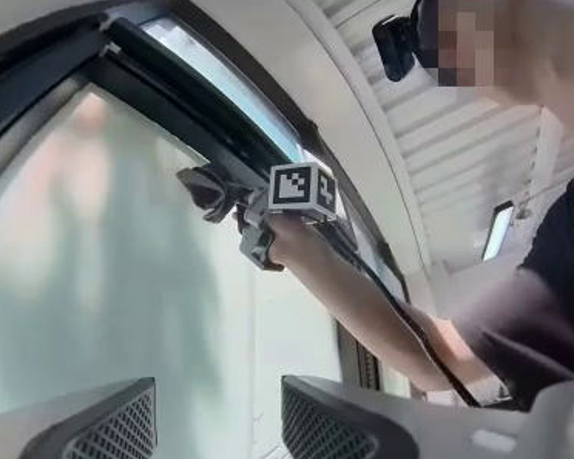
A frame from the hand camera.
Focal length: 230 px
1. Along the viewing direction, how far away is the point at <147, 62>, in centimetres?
28.4
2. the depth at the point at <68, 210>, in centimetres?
18.4
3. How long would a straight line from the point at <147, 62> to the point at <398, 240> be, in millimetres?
2872
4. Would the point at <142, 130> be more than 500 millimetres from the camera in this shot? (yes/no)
no
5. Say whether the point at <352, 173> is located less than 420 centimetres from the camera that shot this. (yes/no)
yes
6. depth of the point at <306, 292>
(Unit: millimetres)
605
